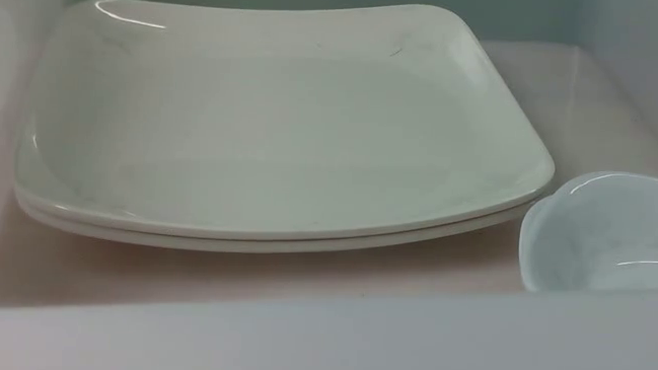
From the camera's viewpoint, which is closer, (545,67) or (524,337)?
(524,337)

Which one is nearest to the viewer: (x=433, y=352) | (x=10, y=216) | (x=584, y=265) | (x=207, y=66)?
(x=433, y=352)

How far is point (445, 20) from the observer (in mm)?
567

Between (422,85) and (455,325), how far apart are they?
39.1 centimetres

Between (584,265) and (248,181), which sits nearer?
(584,265)

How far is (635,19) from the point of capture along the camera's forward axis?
0.536m

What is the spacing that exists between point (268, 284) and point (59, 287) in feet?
0.273

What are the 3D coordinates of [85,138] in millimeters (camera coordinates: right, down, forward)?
(-114, -22, 455)

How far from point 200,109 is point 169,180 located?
69mm

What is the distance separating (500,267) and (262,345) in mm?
270

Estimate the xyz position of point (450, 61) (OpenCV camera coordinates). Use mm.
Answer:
(72, -74, 542)

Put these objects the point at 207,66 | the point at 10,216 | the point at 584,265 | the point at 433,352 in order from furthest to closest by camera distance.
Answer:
the point at 207,66, the point at 10,216, the point at 584,265, the point at 433,352

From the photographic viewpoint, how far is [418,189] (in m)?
0.436

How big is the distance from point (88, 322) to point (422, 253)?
27.2 cm

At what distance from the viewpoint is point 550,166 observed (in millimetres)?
432

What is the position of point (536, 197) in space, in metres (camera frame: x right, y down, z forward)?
(0.099, 0.006, 0.429)

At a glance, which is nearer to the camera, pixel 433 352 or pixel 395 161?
pixel 433 352

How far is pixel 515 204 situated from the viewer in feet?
1.309

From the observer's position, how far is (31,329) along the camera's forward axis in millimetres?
141

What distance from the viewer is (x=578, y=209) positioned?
1.205ft

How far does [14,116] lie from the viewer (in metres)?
0.457

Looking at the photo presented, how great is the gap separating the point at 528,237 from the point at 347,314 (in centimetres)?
21.1

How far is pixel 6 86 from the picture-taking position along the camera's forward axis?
1.490 ft
